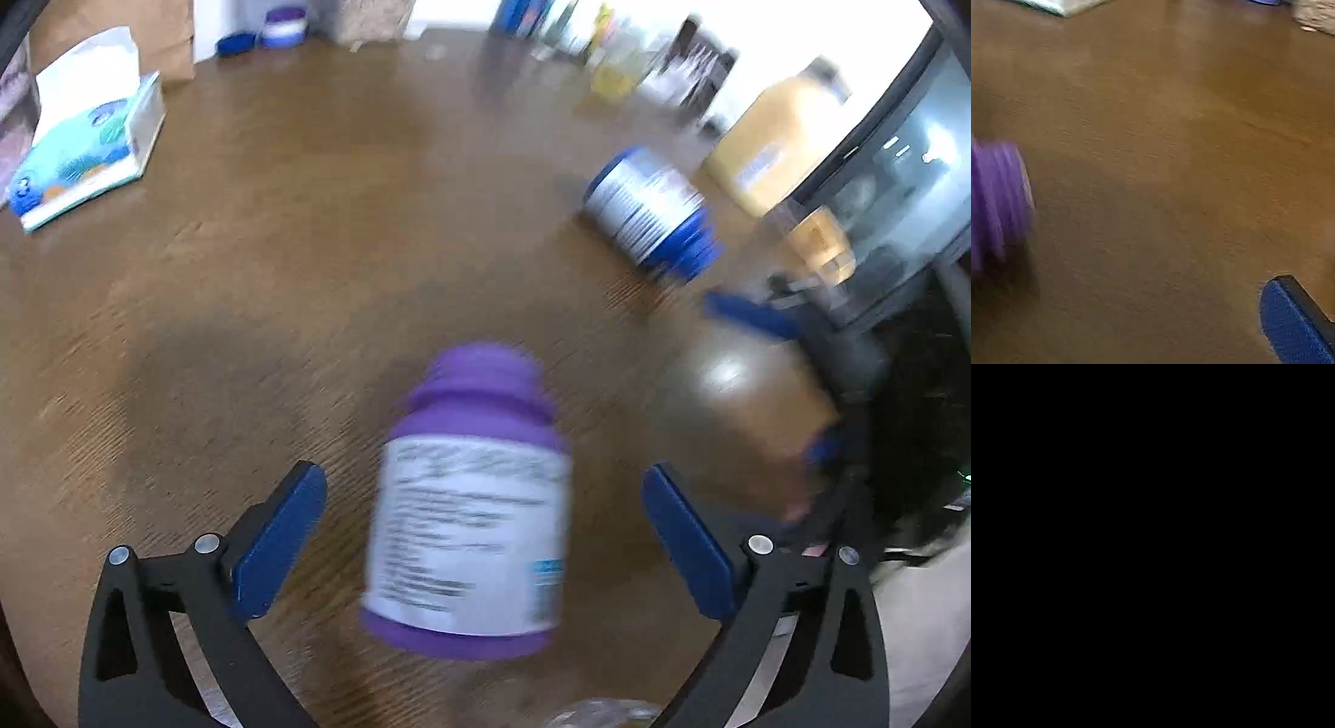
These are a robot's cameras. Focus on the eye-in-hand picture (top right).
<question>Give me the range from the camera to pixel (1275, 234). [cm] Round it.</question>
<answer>23 cm</answer>
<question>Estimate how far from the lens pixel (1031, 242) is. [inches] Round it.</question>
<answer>8 in</answer>
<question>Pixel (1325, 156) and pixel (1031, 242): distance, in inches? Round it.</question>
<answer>8 in</answer>
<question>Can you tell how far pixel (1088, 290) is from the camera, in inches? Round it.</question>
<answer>7 in</answer>
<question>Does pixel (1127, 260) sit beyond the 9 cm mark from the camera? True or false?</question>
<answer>true</answer>
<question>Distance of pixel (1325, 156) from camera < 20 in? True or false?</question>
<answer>true</answer>
